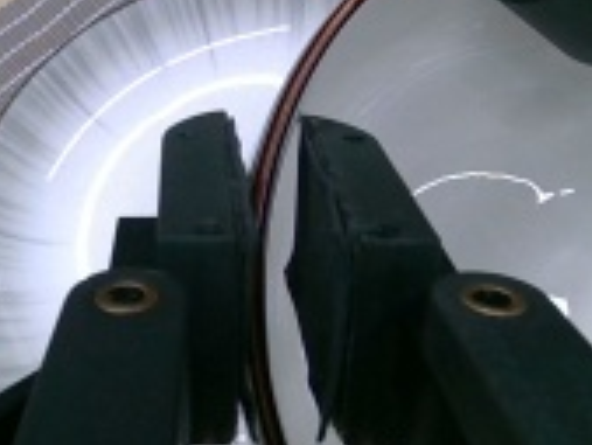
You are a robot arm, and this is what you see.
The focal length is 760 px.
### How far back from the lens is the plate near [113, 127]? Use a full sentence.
The z-distance from the camera to the plate near [113, 127] is 25.9 cm.

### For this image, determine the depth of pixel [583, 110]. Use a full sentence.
The range from the camera to pixel [583, 110] is 14.5 cm.

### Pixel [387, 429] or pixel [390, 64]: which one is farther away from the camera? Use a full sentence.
Between pixel [387, 429] and pixel [390, 64], the object deeper in the scene is pixel [390, 64].

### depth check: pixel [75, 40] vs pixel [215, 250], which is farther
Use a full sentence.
Between pixel [75, 40] and pixel [215, 250], the one lying at greater depth is pixel [75, 40].

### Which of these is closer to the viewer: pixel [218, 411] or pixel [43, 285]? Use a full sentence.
For pixel [218, 411] versus pixel [43, 285], closer to the camera is pixel [218, 411].

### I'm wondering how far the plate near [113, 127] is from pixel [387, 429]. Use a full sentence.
The vector from pixel [387, 429] to the plate near [113, 127] has a length of 20.5 cm.

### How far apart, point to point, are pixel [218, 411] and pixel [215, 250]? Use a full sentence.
The actual distance between pixel [218, 411] and pixel [215, 250] is close to 1.6 cm.

